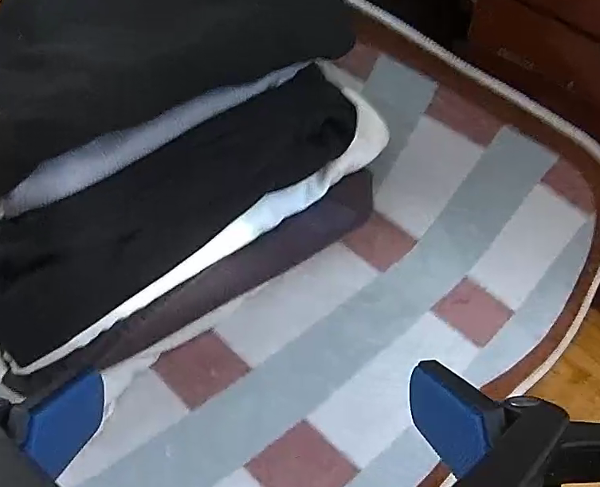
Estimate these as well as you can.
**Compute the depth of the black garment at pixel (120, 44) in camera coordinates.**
~0.382 meters

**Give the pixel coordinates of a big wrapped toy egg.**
Not visible

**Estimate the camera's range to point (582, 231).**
~0.538 meters

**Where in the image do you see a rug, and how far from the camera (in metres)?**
(472, 228), 0.566 meters

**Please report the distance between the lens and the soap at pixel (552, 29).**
Not in this picture

